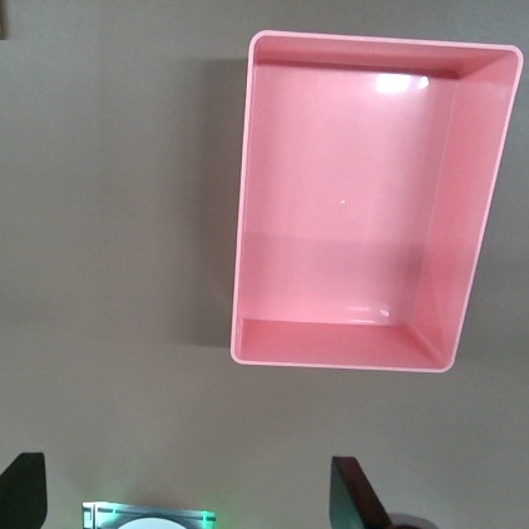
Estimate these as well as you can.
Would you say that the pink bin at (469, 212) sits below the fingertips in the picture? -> no
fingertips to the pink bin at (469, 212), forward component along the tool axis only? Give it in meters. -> about 0.331 meters
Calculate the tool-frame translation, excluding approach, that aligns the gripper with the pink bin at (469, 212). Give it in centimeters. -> 25.9 centimeters to the right; 9.9 centimeters up
